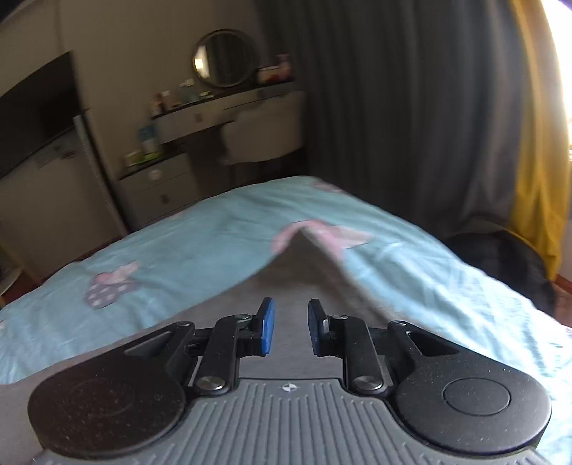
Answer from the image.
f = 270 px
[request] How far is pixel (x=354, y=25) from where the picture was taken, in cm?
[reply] Close to 86.6 cm.
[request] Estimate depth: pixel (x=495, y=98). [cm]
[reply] Close to 54.7 cm.
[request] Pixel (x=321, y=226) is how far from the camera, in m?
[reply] Somewhere near 0.437 m.
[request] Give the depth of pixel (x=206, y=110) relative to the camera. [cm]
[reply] Depth: 124.8 cm.
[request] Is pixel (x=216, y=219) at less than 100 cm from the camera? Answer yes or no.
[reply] Yes
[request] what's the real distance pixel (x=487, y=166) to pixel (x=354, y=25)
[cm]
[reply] I'd say 82.6 cm.
